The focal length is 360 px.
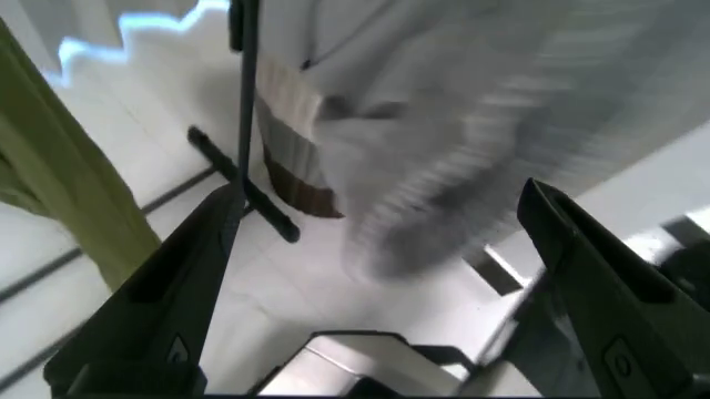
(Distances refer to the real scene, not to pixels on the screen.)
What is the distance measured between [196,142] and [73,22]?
42.0 centimetres

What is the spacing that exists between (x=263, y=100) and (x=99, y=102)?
0.556 meters

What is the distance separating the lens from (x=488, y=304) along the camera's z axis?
0.991m

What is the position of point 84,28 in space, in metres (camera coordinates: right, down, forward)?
(-0.683, -0.444, 0.910)

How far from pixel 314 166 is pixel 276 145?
3.51 inches

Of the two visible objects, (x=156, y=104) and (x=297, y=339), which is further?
(x=156, y=104)

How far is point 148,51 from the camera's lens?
3.375ft

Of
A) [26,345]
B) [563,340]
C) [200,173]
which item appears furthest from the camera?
[200,173]

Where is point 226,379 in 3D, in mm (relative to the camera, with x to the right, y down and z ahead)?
(-255, 363, 728)

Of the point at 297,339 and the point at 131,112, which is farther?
the point at 131,112

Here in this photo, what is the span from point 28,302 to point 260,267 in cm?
43.8

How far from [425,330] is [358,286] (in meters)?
0.200

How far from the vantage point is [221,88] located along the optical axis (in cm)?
105.0

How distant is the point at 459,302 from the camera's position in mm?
967

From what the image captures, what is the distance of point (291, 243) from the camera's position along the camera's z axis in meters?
0.896

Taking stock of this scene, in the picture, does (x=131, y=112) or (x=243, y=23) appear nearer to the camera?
(x=243, y=23)

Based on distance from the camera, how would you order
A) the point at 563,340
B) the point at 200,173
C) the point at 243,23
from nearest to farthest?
the point at 563,340, the point at 243,23, the point at 200,173

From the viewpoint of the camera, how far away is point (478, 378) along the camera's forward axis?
38.9 cm

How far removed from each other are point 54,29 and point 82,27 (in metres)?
0.066

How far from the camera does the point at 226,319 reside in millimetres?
777

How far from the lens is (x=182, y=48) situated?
1.071 m

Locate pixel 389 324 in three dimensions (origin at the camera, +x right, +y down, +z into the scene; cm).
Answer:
(9.2, 29.9, 87.8)

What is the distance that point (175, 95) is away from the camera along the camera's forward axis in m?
0.995
